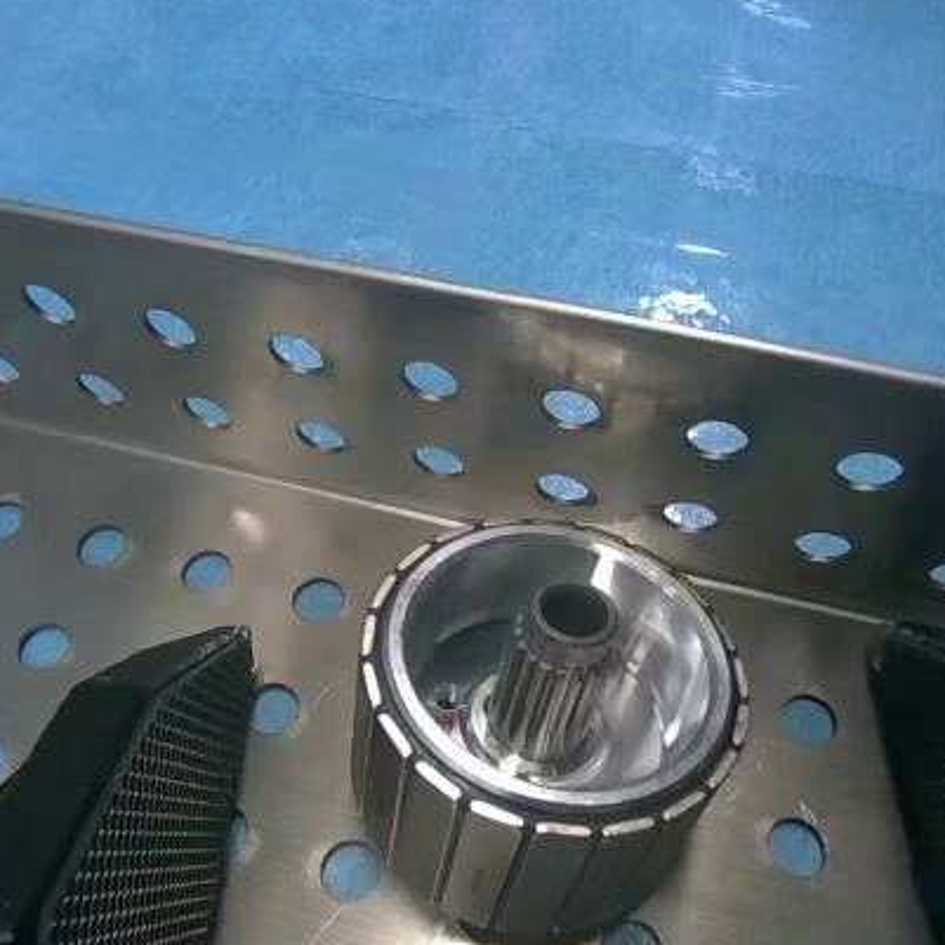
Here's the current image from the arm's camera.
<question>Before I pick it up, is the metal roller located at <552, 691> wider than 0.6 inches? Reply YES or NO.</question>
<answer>YES</answer>
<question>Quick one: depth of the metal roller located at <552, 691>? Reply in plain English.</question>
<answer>The camera is 3.2 inches from the metal roller located at <552, 691>.</answer>
